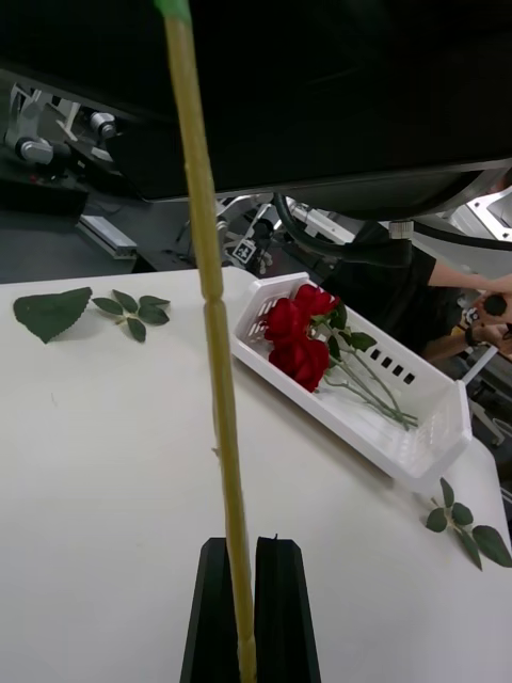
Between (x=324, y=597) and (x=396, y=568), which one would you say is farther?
(x=396, y=568)

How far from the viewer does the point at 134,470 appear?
38.1 centimetres

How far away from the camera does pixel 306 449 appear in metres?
0.54

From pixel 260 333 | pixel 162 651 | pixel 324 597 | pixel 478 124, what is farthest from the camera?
pixel 260 333

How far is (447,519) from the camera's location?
1.863ft

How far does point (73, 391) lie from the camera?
423 mm

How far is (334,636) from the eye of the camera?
0.34 metres

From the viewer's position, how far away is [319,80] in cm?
8.0

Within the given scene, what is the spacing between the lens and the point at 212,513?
0.38 m

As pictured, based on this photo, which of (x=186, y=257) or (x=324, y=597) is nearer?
(x=324, y=597)

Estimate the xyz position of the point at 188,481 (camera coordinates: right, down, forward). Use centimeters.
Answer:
(-6.3, 13.5, 40.1)

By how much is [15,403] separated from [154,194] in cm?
33.5

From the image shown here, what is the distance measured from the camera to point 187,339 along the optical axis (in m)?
0.63

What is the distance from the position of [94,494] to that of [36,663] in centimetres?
12.0

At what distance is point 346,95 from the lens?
7.9cm

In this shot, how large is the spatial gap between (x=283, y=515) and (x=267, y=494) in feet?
0.09

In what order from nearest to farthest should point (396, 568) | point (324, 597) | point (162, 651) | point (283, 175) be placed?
point (283, 175) → point (162, 651) → point (324, 597) → point (396, 568)

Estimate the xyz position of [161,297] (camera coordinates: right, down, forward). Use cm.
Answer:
(-15.4, -7.5, 70.0)

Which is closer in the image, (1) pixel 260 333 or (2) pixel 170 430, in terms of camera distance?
(2) pixel 170 430

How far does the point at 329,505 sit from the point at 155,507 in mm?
211

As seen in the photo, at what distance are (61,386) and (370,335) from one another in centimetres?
55.3

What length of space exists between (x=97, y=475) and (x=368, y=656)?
0.892 ft

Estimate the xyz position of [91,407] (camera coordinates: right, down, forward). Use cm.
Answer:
(-16.2, 6.5, 41.7)
